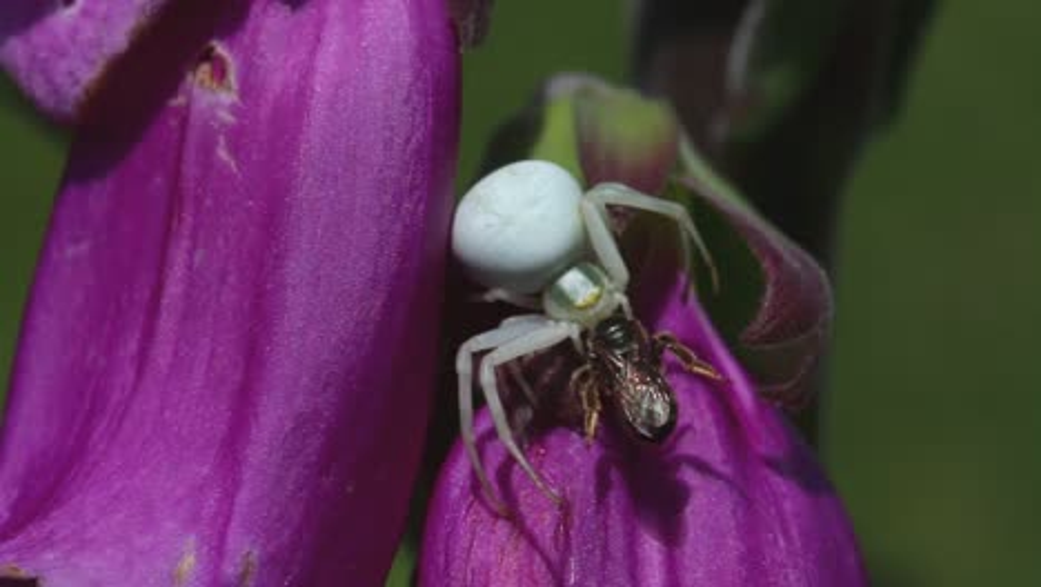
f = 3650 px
Q1. How far apart, point to point, are the surface at (721, 74) and the white crab spider at (541, 272)? I need it in cm. A rough figure will do. Number only.
A1. 4

Q2. depth check: the white crab spider vs the surface at (721, 74), which is farther
A2. surface at (721, 74)

Q3. Depth estimate for the surface at (365, 276), please. I need it in cm. A rough figure will do. Number only.
A3. 18

Q4. Taking depth into account, what's the distance between the surface at (795, 285) and the surface at (134, 252)? I need it in cm. A rough figure will do. Number only.
A4. 3

Q5. How far away does the surface at (134, 252) sit from the point where this was shot? I need it in cm. A rough figure will do. Number only.
A5. 19

Q6. How far back from the lens is the surface at (795, 285)? I need it in cm. A rough figure will do. Number only.
A6. 19

